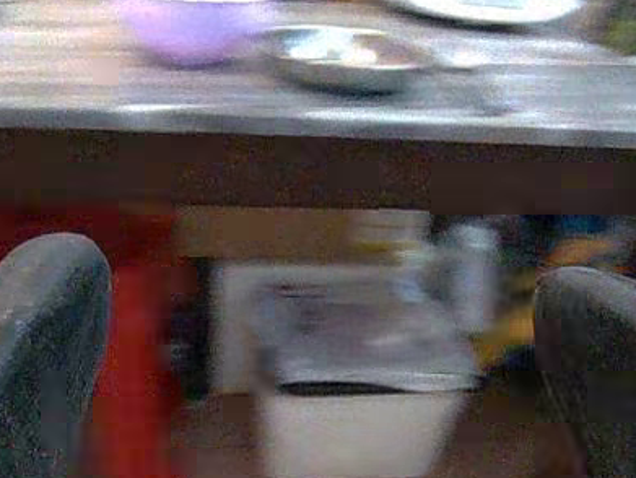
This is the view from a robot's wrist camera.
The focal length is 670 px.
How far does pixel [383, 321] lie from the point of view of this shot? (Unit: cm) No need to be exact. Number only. 106
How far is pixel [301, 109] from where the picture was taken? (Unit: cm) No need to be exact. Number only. 53
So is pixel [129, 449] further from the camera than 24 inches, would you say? yes
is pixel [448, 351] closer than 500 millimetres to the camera no
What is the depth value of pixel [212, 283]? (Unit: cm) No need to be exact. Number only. 113
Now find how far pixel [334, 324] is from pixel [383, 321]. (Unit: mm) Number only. 80
